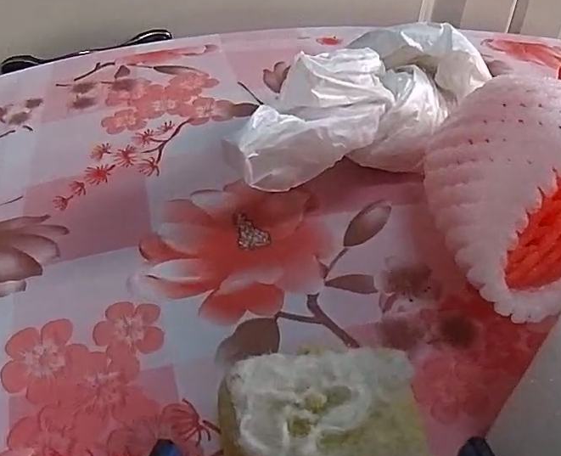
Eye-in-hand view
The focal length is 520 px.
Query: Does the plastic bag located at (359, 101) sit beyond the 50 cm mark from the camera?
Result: No
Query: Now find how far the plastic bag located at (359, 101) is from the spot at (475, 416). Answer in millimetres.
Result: Straight line: 117 mm.
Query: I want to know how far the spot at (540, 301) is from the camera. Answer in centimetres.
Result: The camera is 13.0 cm from the spot at (540, 301).
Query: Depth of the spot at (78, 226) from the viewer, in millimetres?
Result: Approximately 205 mm.
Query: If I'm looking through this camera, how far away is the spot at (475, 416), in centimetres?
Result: Somewhere near 14.7 cm.
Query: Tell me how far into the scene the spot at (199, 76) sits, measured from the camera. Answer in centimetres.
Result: About 30.2 cm.
